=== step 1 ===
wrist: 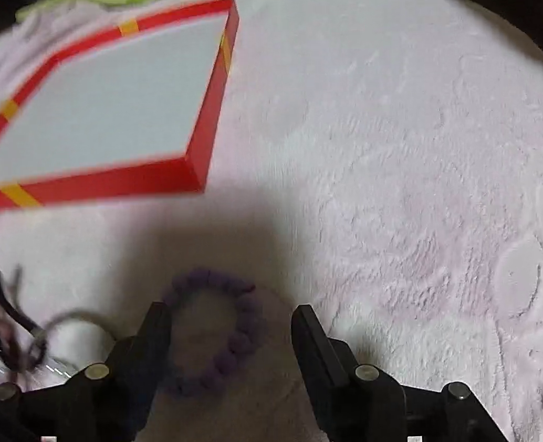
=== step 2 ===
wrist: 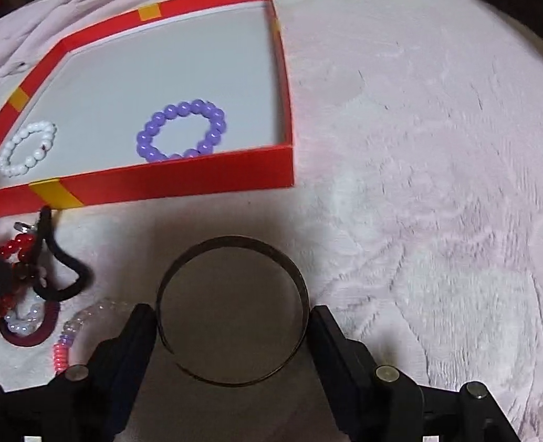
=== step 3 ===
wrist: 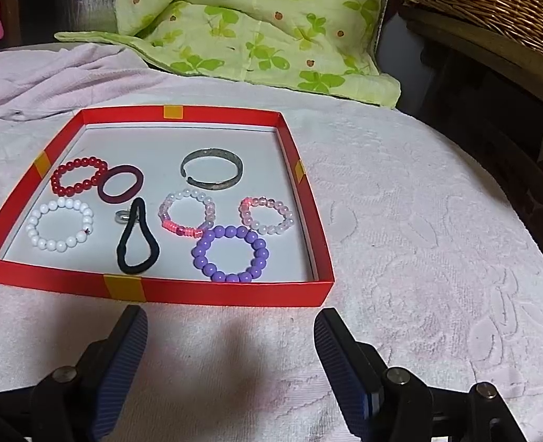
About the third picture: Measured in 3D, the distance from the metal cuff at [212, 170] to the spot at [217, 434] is 24 cm.
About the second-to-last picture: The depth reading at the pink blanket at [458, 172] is 17 cm.
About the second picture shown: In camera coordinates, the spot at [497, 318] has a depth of 12 cm.
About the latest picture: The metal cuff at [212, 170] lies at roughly 32 cm from the camera.
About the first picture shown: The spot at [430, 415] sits 7 cm from the camera.
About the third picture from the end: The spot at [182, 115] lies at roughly 22 cm from the camera.
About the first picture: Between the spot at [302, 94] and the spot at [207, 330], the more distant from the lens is the spot at [302, 94].
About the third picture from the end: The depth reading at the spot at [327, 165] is 18 cm.
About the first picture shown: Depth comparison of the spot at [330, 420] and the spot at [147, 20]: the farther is the spot at [147, 20].
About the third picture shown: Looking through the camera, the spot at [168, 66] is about 58 cm away.
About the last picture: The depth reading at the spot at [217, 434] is 15 cm.
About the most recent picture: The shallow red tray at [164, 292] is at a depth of 20 cm.
